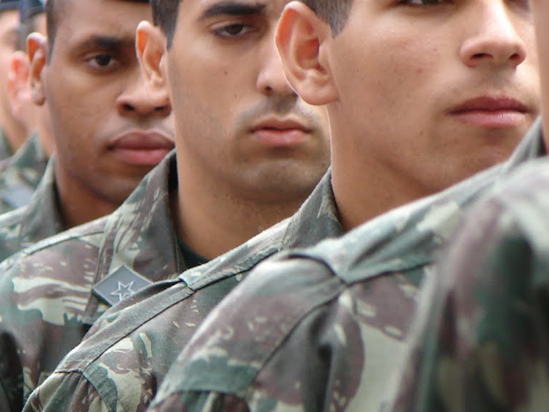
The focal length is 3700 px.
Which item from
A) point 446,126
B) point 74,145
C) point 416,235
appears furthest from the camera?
point 74,145

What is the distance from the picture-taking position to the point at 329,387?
156 inches

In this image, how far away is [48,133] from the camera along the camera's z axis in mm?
9917

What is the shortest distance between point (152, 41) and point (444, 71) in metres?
2.23

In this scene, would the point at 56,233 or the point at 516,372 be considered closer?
the point at 516,372

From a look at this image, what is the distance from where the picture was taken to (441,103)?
193 inches

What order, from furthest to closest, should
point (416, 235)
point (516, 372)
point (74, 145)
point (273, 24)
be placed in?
1. point (74, 145)
2. point (273, 24)
3. point (416, 235)
4. point (516, 372)

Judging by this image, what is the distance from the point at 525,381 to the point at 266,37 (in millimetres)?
4017

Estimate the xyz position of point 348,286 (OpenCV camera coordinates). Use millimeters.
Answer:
(79, 86, 3930)

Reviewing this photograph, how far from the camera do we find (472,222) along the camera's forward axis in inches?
99.7

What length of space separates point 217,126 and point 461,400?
3979 millimetres

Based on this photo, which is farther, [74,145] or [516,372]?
[74,145]

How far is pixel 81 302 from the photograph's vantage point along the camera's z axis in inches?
275

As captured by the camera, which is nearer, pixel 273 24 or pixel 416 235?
pixel 416 235

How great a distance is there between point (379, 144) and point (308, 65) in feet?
1.52

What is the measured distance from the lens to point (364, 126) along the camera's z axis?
5.07 metres

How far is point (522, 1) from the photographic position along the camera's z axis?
5.09m

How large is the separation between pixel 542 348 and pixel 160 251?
4402mm

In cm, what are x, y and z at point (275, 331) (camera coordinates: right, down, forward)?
(0, 14, 402)

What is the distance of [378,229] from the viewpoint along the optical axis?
3920mm

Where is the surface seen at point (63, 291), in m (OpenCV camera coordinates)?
(-0.40, 0.16, 7.03)

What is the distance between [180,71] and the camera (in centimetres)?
664

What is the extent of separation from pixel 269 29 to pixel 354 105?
1345 millimetres
